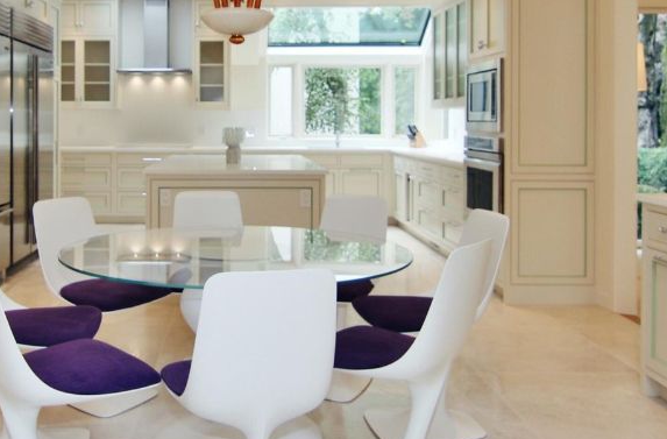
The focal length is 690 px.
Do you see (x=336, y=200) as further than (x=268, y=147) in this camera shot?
No

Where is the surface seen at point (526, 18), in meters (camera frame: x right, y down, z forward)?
(1.23, -1.31, 4.55)

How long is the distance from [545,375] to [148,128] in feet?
18.0

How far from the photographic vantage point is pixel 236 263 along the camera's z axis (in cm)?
237

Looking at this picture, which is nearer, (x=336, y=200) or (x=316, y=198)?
(x=336, y=200)

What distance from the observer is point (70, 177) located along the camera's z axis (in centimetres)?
725

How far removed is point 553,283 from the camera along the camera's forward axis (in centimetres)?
483

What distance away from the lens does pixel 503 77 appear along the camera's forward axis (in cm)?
463

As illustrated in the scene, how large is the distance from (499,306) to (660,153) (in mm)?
3895

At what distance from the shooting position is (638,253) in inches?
226

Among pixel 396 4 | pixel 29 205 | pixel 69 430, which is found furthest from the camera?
pixel 396 4

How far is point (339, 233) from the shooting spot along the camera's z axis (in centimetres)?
305

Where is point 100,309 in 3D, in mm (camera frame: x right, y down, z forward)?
(-953, 362, 2772)

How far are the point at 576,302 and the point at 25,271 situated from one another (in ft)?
13.0

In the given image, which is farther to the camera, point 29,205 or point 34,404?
point 29,205

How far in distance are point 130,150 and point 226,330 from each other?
6030 millimetres

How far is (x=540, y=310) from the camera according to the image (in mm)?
4692

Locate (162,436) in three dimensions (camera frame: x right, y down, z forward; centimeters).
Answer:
(-64, 78, 258)

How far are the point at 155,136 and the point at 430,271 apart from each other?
3.77 m

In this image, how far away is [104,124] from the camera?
25.3 feet

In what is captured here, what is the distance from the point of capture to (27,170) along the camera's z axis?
5.17 m

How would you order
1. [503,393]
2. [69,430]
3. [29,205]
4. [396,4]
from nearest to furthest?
[69,430] < [503,393] < [29,205] < [396,4]

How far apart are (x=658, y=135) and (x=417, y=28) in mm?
2733
